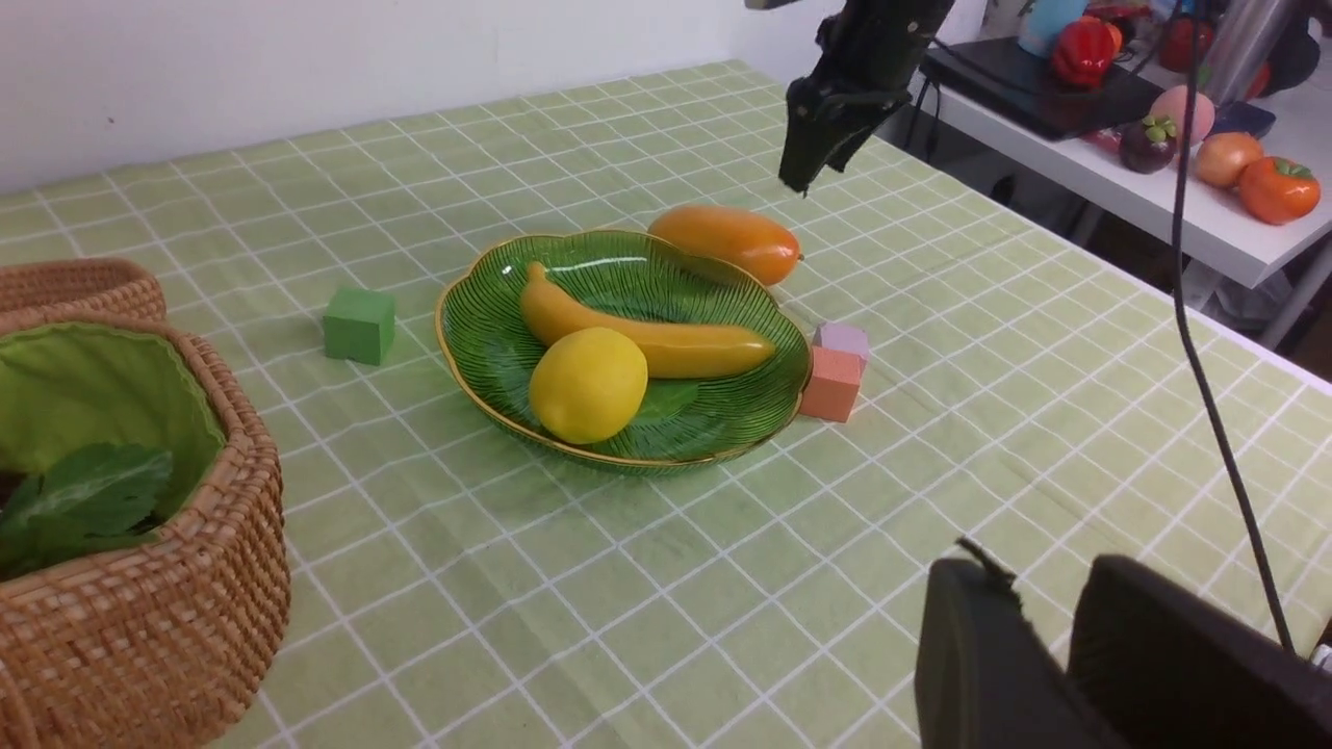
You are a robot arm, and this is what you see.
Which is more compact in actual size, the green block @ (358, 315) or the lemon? the green block
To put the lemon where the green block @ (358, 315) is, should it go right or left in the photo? left
